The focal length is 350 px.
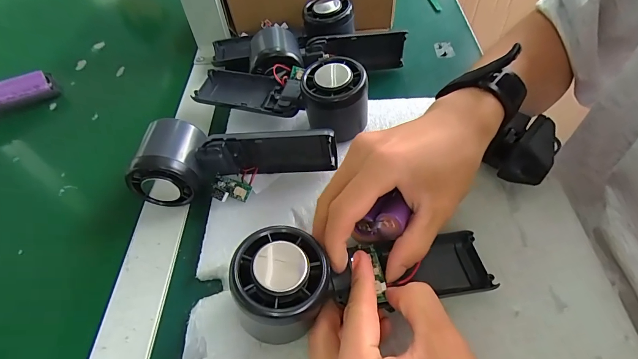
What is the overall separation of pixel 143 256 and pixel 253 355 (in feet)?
0.400

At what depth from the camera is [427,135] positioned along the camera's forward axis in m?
0.217

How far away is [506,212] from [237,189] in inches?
8.23

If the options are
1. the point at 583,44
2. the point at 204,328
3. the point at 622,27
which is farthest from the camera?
the point at 583,44

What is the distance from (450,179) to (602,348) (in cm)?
13.3

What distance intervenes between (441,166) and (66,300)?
0.640 metres

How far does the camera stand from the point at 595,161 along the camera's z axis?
0.931 ft

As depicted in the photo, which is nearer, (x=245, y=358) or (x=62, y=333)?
(x=245, y=358)

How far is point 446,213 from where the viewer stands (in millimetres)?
212

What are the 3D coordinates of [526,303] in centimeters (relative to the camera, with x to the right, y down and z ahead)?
(13.5, 8.1, 22.9)

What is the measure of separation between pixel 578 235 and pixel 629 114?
9.6cm

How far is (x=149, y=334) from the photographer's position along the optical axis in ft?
0.781

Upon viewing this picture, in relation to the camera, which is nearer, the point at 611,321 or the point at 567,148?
the point at 611,321

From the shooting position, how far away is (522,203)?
26.7 centimetres

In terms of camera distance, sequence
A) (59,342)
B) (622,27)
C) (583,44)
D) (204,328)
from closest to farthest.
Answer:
(204,328) → (622,27) → (583,44) → (59,342)

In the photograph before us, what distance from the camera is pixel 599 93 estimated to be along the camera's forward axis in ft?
1.014

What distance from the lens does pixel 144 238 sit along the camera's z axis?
0.922 feet

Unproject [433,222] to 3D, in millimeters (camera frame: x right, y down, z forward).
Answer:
(69, 26, 210)

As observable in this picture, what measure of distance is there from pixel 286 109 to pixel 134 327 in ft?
0.673

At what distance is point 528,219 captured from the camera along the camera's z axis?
0.260 m

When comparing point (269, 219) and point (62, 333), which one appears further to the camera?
point (62, 333)

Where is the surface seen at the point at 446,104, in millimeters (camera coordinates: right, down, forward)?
(90, -54, 249)

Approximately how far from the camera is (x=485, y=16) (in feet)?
2.635
